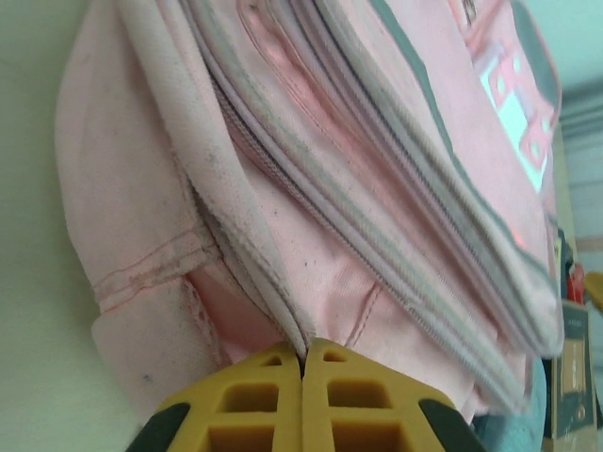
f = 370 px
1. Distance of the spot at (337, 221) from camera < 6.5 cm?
No
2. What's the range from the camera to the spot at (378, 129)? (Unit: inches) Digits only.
4.8
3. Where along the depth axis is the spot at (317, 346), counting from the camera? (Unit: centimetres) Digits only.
8.7
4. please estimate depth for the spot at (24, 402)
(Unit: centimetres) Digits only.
10.6
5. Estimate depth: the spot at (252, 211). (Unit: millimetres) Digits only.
81
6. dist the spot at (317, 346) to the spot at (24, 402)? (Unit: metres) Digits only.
0.090
